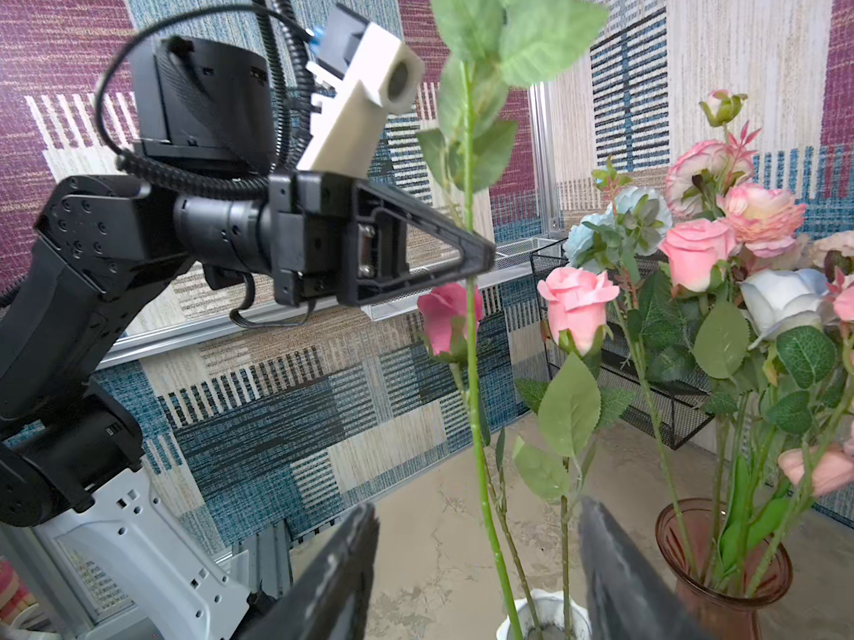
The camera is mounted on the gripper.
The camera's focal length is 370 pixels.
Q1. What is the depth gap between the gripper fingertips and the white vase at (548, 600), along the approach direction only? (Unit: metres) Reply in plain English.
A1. The axial distance from the jaws to the white vase at (548, 600) is 0.096 m.

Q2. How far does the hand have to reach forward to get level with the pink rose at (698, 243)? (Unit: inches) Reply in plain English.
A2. In the gripper's forward direction, the gap from the tips to the pink rose at (698, 243) measures 8.8 in.

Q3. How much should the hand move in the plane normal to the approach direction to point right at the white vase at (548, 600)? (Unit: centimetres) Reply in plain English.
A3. In the gripper frame, pointing the fingers straight at the white vase at (548, 600) calls for a shift of 5.5 cm to the right and 21.7 cm down.

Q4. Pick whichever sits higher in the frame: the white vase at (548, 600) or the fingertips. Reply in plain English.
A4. The fingertips are higher in the frame.

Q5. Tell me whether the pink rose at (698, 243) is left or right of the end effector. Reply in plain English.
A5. To bring the tool in line with the pink rose at (698, 243), nudge it right.

